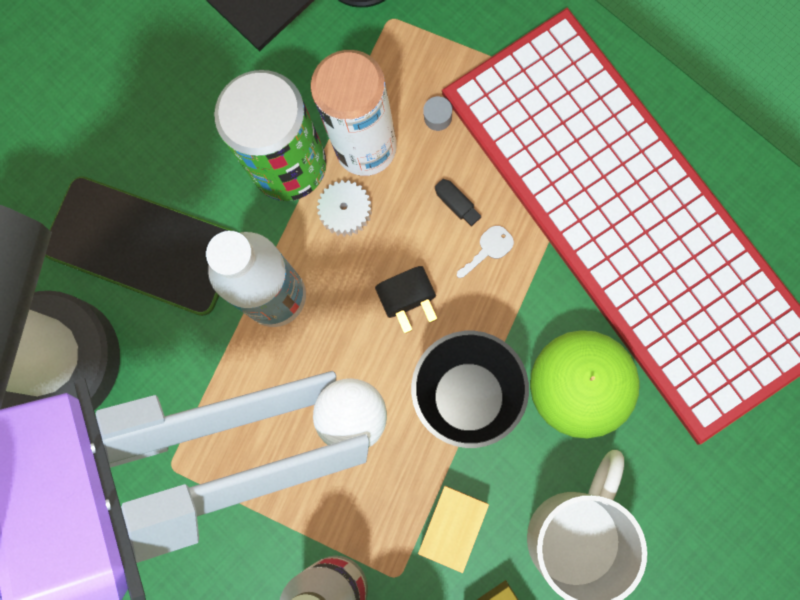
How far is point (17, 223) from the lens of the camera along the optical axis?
349mm

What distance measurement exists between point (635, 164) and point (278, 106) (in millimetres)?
294

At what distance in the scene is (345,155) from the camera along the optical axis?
717 millimetres

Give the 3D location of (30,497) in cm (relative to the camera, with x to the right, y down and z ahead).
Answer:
(-17.0, 9.1, 41.1)

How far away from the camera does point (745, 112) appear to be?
1.570 metres

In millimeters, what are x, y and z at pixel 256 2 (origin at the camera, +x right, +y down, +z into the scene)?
(-105, -219, 657)

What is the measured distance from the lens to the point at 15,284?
35.3 centimetres

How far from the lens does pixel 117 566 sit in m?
0.394

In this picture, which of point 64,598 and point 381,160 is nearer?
point 64,598

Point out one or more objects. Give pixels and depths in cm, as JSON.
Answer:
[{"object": "plug", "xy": [407, 295], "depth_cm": 71.7}, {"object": "block", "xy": [453, 529], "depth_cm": 67.4}]

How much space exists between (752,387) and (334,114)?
381 mm

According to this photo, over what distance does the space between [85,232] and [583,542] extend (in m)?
0.483

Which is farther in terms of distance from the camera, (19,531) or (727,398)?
(727,398)

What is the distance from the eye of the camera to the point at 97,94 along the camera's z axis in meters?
0.794

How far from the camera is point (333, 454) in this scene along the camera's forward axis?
45.3cm

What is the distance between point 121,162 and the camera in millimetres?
781

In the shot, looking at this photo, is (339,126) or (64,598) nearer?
(64,598)

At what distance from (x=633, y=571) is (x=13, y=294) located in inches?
17.68
